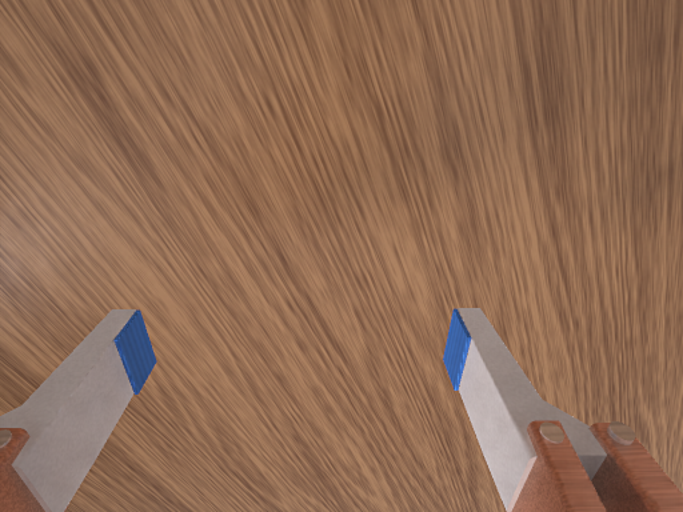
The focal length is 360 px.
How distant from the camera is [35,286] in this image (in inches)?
6.71

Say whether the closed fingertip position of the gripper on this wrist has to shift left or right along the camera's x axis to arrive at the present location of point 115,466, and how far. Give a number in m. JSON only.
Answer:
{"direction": "left", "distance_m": 0.135}

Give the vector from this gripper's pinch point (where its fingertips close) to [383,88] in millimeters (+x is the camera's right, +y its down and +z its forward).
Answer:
(29, -89, 13)

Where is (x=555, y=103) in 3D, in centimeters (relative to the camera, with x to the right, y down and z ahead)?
(8.2, -5.8, 13.8)

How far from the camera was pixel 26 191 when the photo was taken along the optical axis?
0.149 metres

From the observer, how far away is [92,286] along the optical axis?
17.1 cm

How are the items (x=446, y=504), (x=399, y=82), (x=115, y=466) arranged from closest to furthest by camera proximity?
(x=399, y=82) → (x=115, y=466) → (x=446, y=504)

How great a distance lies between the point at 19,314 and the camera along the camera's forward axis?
7.00 inches

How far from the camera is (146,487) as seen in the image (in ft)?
0.822

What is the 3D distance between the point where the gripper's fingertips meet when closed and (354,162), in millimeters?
72

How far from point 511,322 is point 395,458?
0.126 m

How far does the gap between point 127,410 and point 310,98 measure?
0.204 m

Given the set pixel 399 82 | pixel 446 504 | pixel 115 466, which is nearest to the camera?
pixel 399 82

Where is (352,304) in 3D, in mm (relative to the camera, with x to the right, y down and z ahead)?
(6, 24, 181)

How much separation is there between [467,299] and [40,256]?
0.660 ft

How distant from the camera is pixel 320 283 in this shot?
0.571 ft

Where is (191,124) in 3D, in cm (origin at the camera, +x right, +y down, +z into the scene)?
(-5.7, -5.0, 13.8)

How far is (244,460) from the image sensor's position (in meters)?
0.239

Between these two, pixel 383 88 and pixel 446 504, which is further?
pixel 446 504

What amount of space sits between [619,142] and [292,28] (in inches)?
5.30

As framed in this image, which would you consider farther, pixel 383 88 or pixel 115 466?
pixel 115 466

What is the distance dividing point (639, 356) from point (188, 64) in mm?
265

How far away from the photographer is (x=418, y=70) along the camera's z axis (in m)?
0.131

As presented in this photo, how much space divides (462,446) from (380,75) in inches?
8.98

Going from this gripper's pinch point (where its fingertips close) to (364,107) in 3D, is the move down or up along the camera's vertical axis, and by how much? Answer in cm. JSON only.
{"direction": "up", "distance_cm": 8.3}

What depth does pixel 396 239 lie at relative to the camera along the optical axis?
164mm
